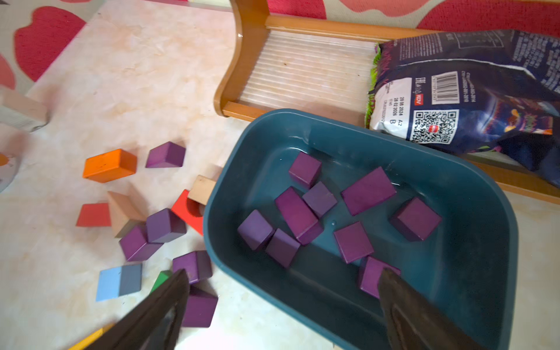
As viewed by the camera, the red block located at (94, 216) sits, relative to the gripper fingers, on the left.
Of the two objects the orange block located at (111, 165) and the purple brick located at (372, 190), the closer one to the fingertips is the purple brick.
